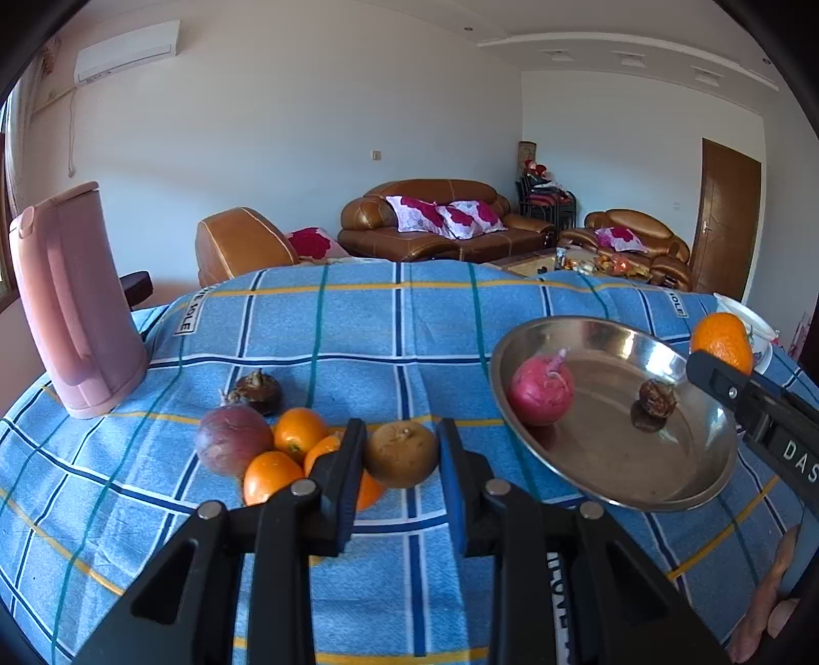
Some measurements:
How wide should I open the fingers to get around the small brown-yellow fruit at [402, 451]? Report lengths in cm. It's about 2.4 centimeters across.
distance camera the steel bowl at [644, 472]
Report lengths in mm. The depth is 166 millimeters.
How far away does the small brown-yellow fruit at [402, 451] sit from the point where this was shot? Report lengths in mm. 101 millimeters from the camera.
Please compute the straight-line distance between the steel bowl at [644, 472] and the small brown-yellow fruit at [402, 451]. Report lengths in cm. Best guess: 19.8 centimeters.
